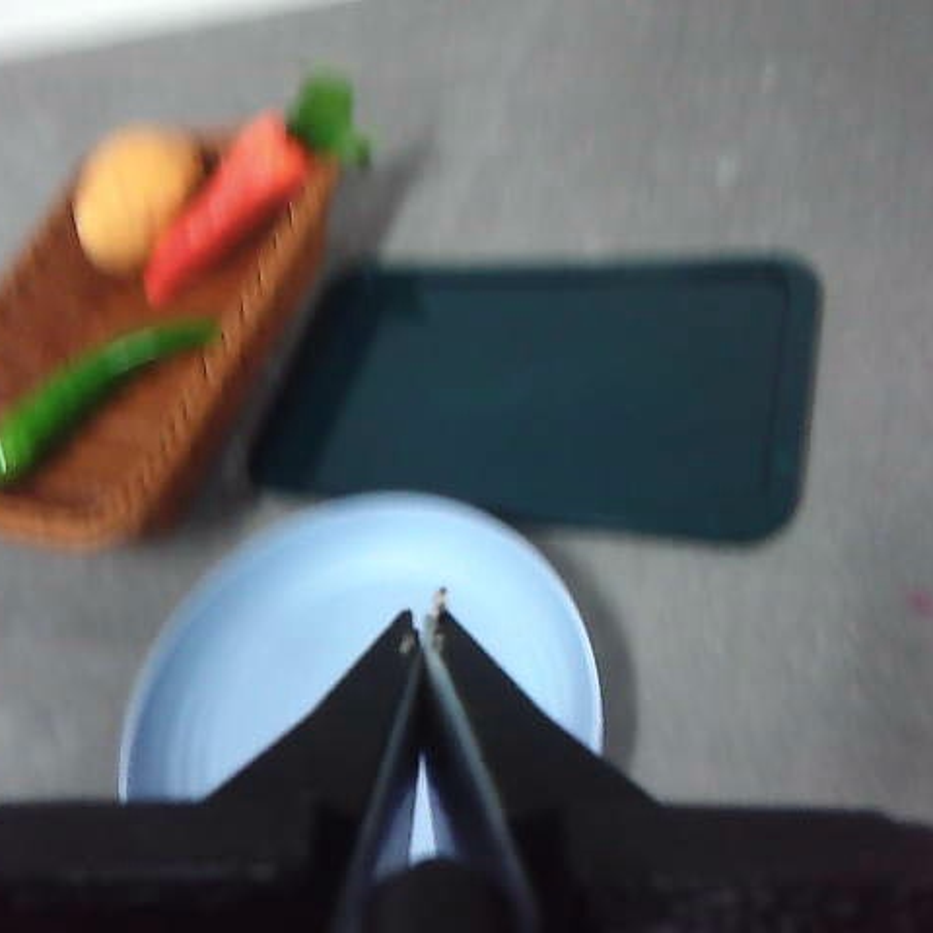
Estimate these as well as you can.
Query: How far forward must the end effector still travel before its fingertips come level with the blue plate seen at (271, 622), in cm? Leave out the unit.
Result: 24.6
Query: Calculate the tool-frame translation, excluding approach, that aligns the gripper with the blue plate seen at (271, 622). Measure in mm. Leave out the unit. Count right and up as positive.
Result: [-71, -142]
